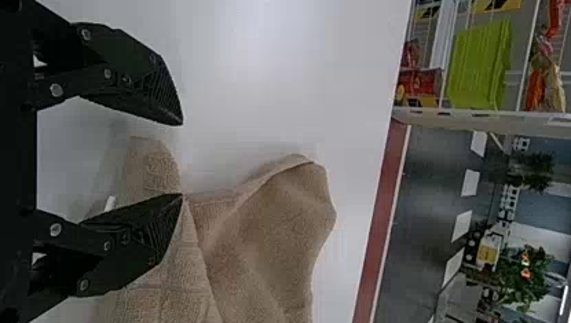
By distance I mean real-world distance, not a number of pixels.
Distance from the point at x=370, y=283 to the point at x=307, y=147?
285 cm

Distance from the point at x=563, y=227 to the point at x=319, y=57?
1378 cm

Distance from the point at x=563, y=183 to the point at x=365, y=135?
1408 cm

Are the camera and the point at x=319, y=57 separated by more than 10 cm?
yes

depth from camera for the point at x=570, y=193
1033 cm or so.

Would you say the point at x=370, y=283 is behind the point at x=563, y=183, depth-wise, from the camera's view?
no

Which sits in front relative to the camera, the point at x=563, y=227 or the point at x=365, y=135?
The point at x=365, y=135, by the look of it.

